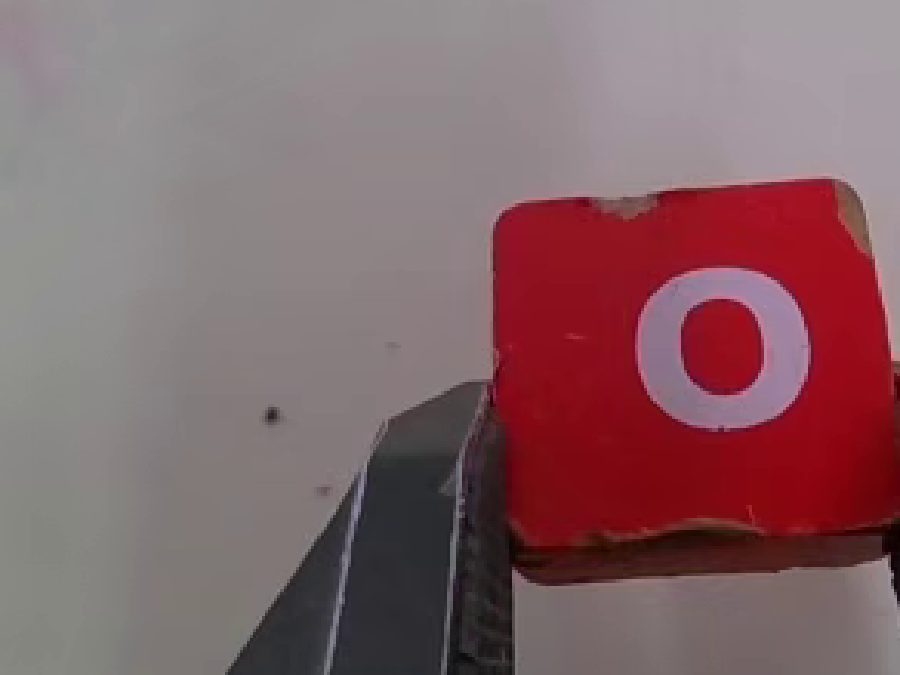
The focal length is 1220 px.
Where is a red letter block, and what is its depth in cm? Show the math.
Location: (688, 337)
Edge pixels: (498, 398), (888, 366)
Size in the image = √((888 − 498)² + (398 − 366)²) = 391 px
Actual size ≈ 3.1 cm
Depth = focal length × actual size ÷ size in the image = 1220 × 3.1 ÷ 391 = 9.7 cm
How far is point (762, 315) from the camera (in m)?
0.10
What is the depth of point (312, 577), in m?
0.07
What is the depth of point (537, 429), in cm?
9.8
